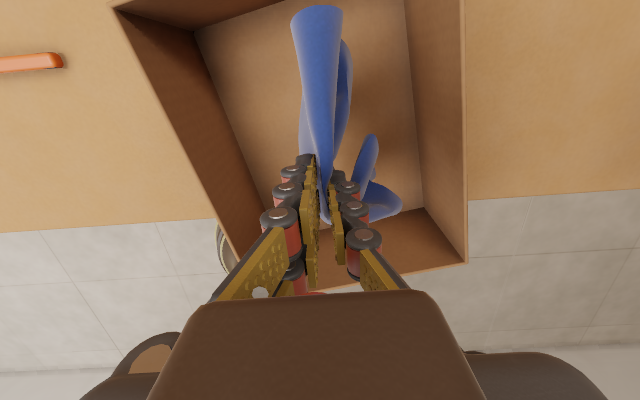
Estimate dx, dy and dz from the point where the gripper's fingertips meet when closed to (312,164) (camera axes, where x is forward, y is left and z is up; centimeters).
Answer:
(-1.4, 0.6, 1.7)

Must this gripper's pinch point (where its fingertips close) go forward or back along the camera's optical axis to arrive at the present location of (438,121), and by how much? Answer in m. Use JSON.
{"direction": "forward", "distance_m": 0.092}

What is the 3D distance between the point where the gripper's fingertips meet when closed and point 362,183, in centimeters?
3.6

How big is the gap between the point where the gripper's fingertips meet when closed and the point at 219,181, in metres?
0.150

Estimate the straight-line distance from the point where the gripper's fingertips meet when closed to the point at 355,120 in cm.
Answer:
19.8

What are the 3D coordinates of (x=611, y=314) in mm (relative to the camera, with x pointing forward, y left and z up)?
(1553, -1740, -684)

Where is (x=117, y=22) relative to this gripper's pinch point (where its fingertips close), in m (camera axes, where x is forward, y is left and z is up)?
(0.014, 0.144, 0.121)

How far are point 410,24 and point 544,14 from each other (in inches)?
6.04

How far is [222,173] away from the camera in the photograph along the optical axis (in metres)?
0.284

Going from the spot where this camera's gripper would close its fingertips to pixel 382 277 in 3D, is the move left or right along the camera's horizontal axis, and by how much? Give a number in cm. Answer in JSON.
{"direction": "right", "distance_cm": 1.9}

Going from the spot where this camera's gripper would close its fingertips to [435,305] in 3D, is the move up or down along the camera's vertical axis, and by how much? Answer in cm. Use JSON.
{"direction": "down", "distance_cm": 1.6}

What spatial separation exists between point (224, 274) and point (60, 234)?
2.716 feet

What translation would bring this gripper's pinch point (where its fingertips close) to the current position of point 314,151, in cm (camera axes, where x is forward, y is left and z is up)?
(2.6, 0.6, 3.2)

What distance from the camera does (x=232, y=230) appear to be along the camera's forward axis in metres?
0.276

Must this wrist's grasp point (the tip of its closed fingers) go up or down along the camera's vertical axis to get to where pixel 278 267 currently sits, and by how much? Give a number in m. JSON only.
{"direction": "down", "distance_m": 0.028}

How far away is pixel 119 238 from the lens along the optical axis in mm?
1322

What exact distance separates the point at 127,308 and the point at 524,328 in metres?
2.419

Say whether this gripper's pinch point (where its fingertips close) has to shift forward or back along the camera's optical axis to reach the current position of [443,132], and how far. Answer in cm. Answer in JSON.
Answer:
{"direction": "forward", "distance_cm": 8.7}

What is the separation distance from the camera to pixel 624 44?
11.78 inches

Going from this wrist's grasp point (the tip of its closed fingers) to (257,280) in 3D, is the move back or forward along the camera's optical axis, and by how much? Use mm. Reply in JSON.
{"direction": "back", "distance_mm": 91}
